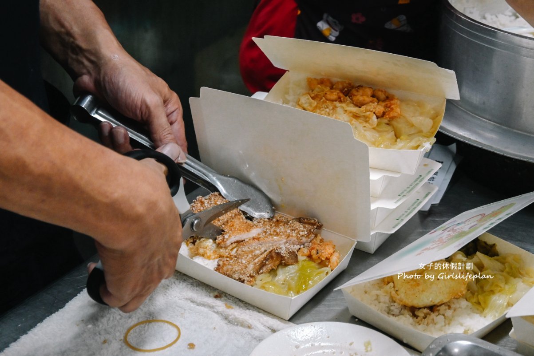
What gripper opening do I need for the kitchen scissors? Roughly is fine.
Around 10 centimetres.
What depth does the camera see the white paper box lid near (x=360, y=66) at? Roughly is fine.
Around 78 centimetres.
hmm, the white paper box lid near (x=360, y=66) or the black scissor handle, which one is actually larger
The white paper box lid.
